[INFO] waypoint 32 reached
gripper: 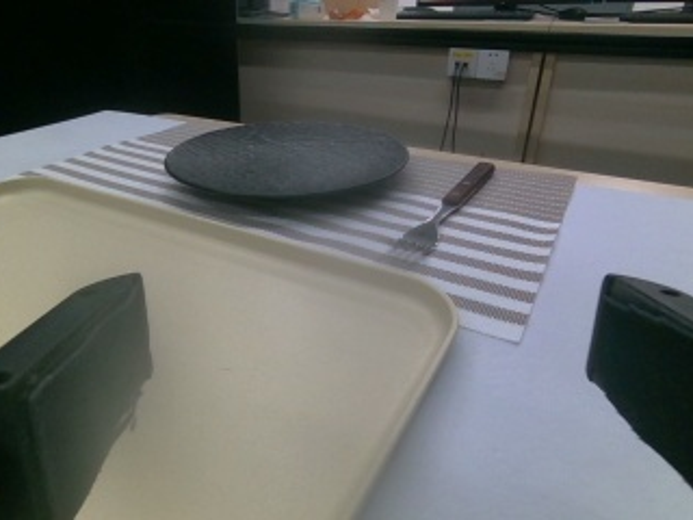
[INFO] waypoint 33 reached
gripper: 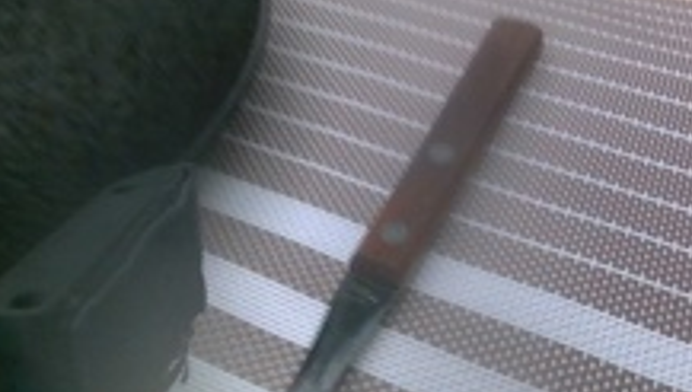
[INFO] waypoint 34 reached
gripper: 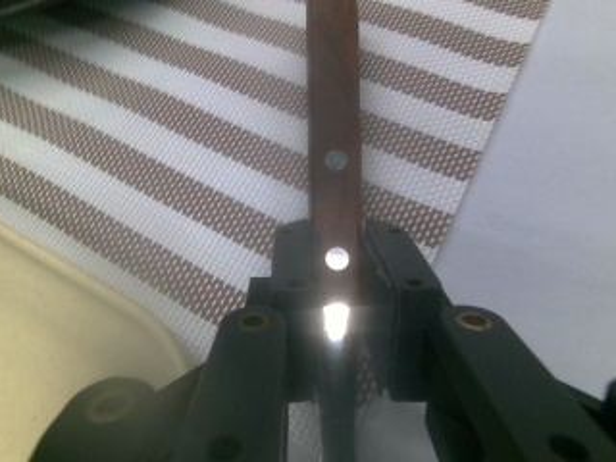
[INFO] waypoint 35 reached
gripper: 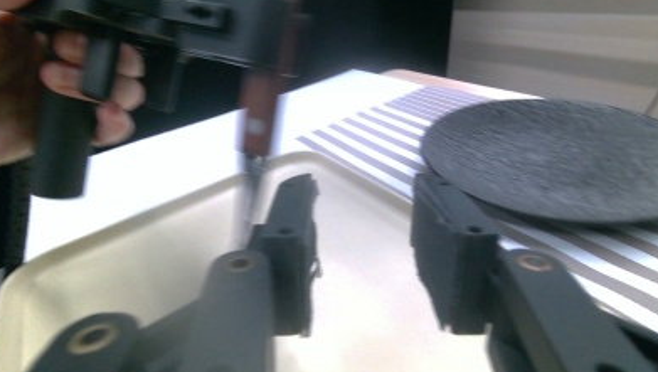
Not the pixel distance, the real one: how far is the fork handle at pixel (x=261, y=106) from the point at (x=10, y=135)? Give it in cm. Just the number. 15.0
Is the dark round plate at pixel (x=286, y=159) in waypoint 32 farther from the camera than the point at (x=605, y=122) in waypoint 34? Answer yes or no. yes
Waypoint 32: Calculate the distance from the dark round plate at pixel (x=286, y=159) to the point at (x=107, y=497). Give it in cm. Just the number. 33.8
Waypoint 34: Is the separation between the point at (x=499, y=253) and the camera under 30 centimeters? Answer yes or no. yes
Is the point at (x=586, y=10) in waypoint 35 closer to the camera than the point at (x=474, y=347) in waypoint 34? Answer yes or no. no
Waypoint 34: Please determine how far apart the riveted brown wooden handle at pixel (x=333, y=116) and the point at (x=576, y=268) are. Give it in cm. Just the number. 7.4
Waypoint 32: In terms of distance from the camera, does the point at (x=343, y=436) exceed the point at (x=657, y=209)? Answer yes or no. no
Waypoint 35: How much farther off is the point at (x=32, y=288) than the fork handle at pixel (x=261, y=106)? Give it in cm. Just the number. 12.4
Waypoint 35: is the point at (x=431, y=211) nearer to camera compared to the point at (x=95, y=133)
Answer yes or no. yes
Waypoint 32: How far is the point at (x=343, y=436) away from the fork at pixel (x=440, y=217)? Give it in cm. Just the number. 20.3
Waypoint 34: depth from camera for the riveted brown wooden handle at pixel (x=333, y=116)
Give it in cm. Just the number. 9.5
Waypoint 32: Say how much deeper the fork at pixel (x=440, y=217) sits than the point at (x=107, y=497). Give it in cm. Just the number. 19.0
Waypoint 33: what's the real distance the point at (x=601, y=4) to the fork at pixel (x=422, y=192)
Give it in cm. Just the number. 11.8
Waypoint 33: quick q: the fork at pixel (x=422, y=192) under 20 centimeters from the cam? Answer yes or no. yes
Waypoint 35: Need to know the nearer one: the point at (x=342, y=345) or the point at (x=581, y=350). point at (x=581, y=350)
